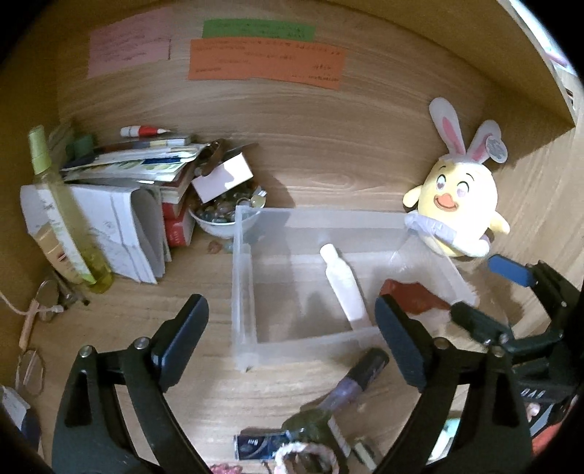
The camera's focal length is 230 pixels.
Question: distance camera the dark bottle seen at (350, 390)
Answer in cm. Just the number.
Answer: 16.3

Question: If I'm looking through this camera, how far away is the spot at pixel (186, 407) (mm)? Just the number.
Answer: 145

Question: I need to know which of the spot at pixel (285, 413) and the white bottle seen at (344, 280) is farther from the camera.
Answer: white bottle seen at (344, 280)

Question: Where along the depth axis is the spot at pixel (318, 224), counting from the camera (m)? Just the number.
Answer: 0.278

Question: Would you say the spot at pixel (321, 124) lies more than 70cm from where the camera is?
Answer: No.

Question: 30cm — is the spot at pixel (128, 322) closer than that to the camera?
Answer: Yes.

